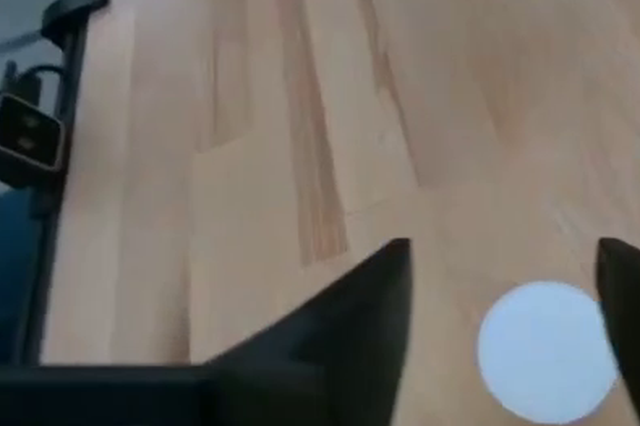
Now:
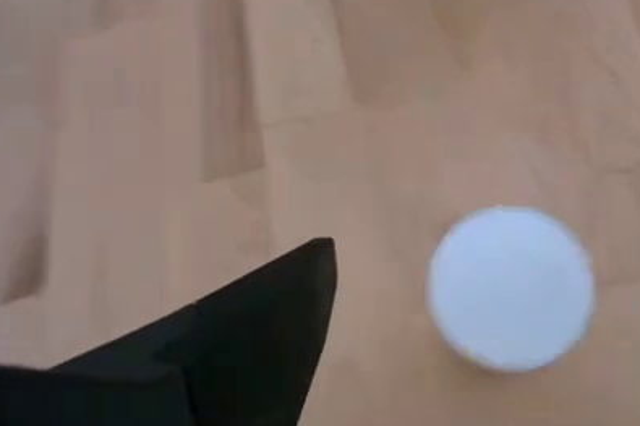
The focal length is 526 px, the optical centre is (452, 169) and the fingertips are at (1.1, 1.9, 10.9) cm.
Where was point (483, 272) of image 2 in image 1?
[521, 342]
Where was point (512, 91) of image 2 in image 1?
[554, 162]
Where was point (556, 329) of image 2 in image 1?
[586, 389]
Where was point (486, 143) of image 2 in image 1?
[534, 213]
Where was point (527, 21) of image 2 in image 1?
[563, 95]
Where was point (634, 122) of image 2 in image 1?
out of view
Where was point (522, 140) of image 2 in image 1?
[566, 207]
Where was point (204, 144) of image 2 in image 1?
[301, 234]
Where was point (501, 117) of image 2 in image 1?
[545, 188]
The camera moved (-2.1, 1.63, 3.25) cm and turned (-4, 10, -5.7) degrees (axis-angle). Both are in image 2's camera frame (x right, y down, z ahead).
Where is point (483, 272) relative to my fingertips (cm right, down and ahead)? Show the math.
In image 1: (521, 342)
Lens distortion: small
With the camera's turn undone = (521, 342) rotated by (4, -10, 5.7) degrees = (413, 303)
Parallax in x = 413 - 483 = -70 px
Pixels from centre = 413 - 452 = -39 px
Depth = (focal length × move right - pixels from centre × move ahead) / parallax = (526 × (-2.1) - (-39) × 3.25) / (-70) = (-1104.6 - (-126.75)) / (-70) = -977.85 / (-70) = 14.0 cm
Right of the camera = (x - centre x) × depth / focal length = (483 - 452) × 14.0 / 526 = 0.8 cm
Down from the camera = (y - centre y) × depth / focal length = (272 - 169) × 14.0 / 526 = 2.7 cm
Offset = (right, down, depth) - fingertips = (0.8, 2.7, 14.0) - (1.1, 1.9, 10.9) = (-0.3, 0.8, 3.1) cm
Between the fingers? no
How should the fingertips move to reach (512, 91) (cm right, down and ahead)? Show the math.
In image 1: (554, 162)
Lens distortion: small
With the camera's turn undone = (554, 162) rotated by (4, -10, 5.7) degrees = (463, 131)
Parallax in x = 463 - 512 = -49 px
Pixels from centre = 463 - 452 = 11 px
Depth = (focal length × move right - pixels from centre × move ahead) / parallax = (526 × (-2.1) - 11 × 3.25) / (-49) = (-1104.6 - 35.75) / (-49) = -1140.35 / (-49) = 23.3 cm
Right of the camera = (x - centre x) × depth / focal length = (512 - 452) × 23.3 / 526 = 2.7 cm
Down from the camera = (y - centre y) × depth / focal length = (91 - 169) × 23.3 / 526 = -3.5 cm
Offset = (right, down, depth) - fingertips = (2.7, -3.5, 23.3) - (1.1, 1.9, 10.9) = (1.6, -5.4, 12.4) cm
Between the fingers? no
